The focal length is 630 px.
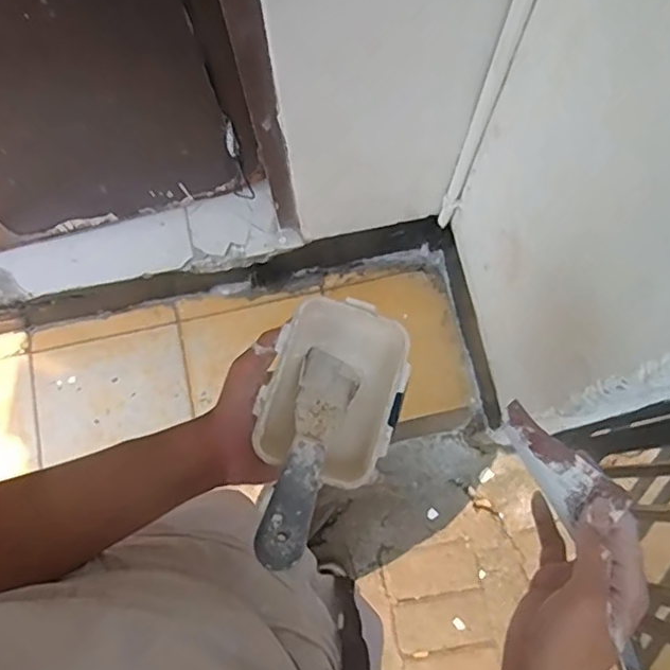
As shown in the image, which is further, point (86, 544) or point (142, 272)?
point (142, 272)

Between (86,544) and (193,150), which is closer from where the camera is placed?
(86,544)

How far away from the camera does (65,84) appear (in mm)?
779

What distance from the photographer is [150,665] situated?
1.026 feet

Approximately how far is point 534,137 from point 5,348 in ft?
3.410

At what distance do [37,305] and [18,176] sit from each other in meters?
0.310

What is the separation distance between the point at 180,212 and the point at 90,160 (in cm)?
22.6

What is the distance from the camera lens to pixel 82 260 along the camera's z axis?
116.0 centimetres

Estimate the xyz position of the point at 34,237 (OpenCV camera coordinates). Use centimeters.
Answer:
(-53.1, -17.2, 111.5)

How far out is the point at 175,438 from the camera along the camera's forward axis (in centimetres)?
49.6

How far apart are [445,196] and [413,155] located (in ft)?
0.543

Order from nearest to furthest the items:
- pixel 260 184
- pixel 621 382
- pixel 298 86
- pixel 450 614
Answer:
1. pixel 621 382
2. pixel 298 86
3. pixel 260 184
4. pixel 450 614

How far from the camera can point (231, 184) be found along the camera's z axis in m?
1.124

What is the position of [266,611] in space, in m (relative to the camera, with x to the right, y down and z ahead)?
(-0.051, 0.205, 0.472)

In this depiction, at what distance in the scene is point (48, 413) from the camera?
1.202 meters

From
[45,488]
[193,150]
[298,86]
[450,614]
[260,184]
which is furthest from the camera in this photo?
[450,614]

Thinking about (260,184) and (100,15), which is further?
(260,184)

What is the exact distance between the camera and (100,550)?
47.2 centimetres

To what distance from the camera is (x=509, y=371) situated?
3.403 feet

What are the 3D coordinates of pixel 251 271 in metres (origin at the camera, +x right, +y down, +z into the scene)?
(-0.161, -0.123, 1.222)

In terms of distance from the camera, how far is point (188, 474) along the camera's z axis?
19.55 inches

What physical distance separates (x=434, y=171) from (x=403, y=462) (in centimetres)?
71.3

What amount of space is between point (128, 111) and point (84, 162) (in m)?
0.135
